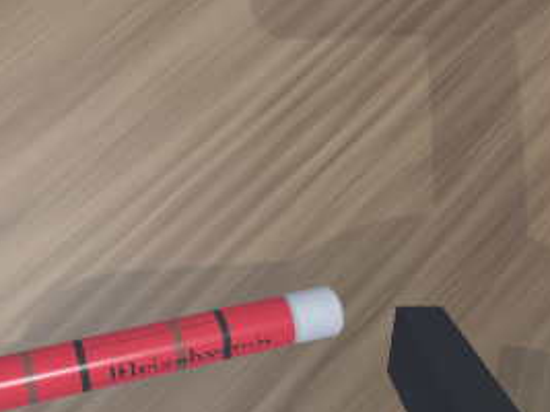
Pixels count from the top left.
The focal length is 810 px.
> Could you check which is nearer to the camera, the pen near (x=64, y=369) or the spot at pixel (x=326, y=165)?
The pen near (x=64, y=369)
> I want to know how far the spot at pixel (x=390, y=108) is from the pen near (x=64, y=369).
0.085 m
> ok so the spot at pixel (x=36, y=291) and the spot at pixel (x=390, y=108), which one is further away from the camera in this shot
The spot at pixel (x=390, y=108)
